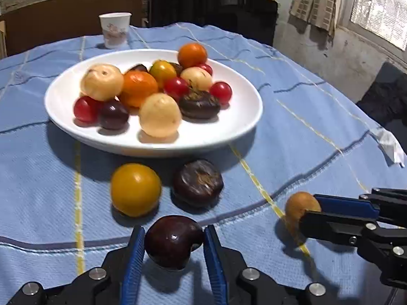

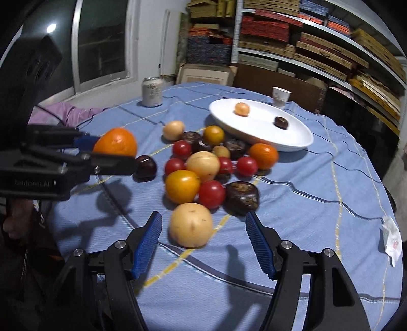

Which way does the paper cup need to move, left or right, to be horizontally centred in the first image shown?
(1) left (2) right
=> (2)
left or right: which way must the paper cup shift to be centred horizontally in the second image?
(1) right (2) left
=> (2)
